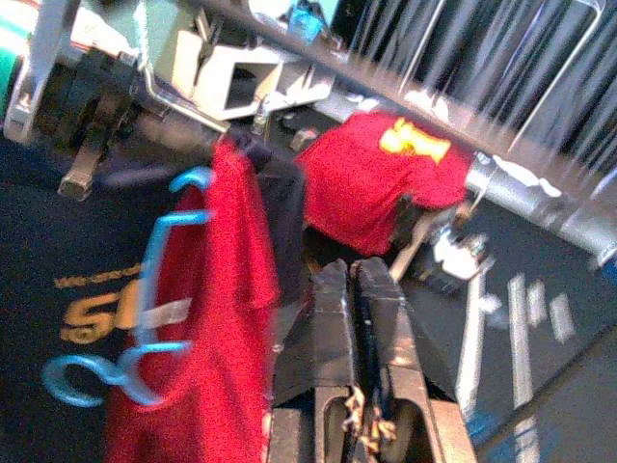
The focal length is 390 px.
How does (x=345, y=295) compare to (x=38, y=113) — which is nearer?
(x=345, y=295)

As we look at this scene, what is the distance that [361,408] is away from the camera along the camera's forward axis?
0.214 ft

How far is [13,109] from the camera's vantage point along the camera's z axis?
7.41 inches

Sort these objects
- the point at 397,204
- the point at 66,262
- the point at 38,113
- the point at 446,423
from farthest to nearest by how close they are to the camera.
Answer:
the point at 397,204 → the point at 66,262 → the point at 38,113 → the point at 446,423

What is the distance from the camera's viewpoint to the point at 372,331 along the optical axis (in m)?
0.07

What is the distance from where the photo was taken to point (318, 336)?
71 mm

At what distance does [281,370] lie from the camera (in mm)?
70

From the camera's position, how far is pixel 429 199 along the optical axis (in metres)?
1.22

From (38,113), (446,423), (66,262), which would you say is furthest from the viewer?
(66,262)

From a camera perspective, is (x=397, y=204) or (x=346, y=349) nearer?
(x=346, y=349)

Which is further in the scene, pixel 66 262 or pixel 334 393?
pixel 66 262

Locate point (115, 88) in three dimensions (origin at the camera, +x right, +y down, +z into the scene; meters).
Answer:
(-0.106, -0.076, 0.211)

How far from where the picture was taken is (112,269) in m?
0.36

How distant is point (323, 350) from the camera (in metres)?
0.07

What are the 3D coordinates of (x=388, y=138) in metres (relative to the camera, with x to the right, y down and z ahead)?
(0.284, -0.315, 1.386)

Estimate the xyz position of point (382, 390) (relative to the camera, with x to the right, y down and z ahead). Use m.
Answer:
(0.012, 0.028, 0.066)

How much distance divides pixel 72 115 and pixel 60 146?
0.02m

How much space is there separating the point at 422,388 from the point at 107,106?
0.719 ft

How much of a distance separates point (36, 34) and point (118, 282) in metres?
0.24

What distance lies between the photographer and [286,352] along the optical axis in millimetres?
73

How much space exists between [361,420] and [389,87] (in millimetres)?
230
